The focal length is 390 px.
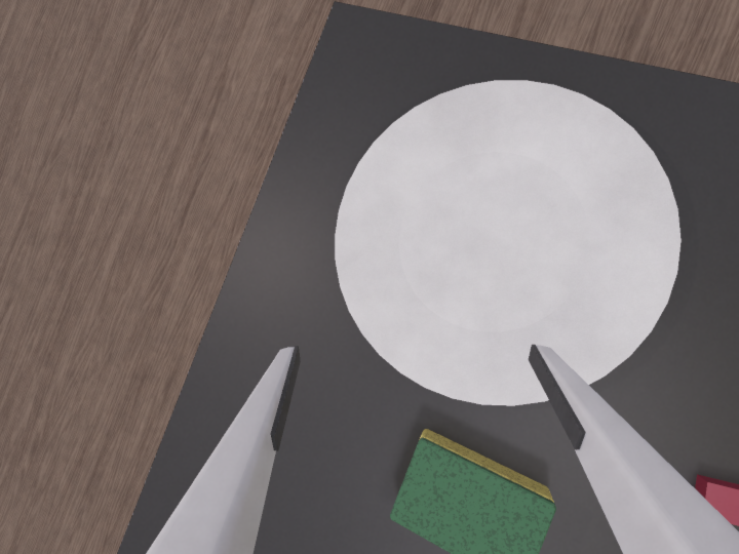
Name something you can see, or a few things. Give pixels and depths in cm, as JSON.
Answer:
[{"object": "plate", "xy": [506, 240], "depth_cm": 29.6}, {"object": "sponge", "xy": [471, 502], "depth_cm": 26.5}, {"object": "block", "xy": [721, 497], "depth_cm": 24.3}]

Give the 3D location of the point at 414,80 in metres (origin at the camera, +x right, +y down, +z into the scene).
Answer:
(0.037, -0.164, 0.329)

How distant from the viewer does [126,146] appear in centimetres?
149.7

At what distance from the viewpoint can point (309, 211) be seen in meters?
0.344

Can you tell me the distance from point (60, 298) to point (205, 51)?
3.565 feet

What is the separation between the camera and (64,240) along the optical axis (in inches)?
60.67

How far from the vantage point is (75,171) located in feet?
5.100

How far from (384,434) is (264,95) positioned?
4.387ft

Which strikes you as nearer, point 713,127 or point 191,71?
point 713,127

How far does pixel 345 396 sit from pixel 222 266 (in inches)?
44.83

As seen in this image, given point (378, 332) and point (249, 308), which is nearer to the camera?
point (378, 332)

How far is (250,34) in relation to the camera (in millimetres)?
1390

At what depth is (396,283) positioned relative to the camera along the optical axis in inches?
12.28

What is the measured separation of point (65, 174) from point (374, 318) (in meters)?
1.803

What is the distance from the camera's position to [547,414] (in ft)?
0.927

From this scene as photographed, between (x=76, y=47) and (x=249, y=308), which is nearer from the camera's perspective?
(x=249, y=308)

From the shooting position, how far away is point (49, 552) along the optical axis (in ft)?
4.719

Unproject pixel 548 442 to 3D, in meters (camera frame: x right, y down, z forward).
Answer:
(0.128, 0.118, 0.281)
